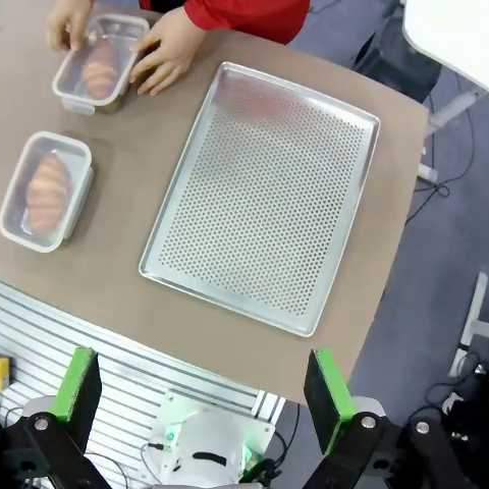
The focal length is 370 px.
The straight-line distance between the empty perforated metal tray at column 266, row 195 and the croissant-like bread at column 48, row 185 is 36.9 cm.
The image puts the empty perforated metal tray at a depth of 60.0 cm.
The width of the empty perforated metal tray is 30.9 cm.
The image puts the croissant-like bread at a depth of 58.5 cm.
